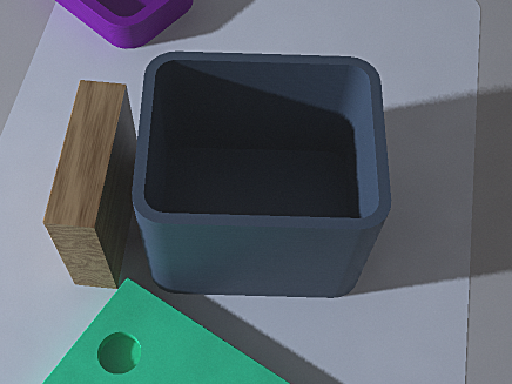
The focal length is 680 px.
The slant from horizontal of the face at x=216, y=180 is 0 degrees.
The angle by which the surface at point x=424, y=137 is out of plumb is 90 degrees.
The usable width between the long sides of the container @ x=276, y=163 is 8.2 centimetres.
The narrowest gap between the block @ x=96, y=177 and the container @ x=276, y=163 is 1.0 centimetres.
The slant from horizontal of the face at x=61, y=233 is 90 degrees.
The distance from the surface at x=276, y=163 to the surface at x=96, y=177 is 11.9 centimetres.
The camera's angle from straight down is 30 degrees.
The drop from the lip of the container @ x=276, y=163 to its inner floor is 7.4 centimetres.
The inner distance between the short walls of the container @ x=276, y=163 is 10.1 centimetres.
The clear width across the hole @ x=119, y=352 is 2.1 centimetres.
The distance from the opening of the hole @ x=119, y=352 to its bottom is 0.7 centimetres.
